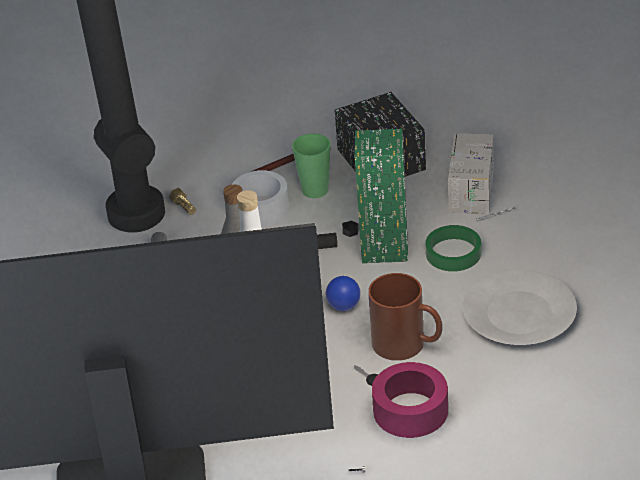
range to the bolt @ (182, 200)	3.1 m
the cup @ (312, 163) observed depth	3.1 m
the point at (387, 251)/the point at (171, 249) closer to camera	The point at (171, 249)
the plate @ (519, 307) depth from viewpoint	2.9 m
viewer distance to the point at (389, 1)	3.6 m
depth to the point at (326, 148)	3.1 m
camera range to the point at (454, 234)	3.0 m
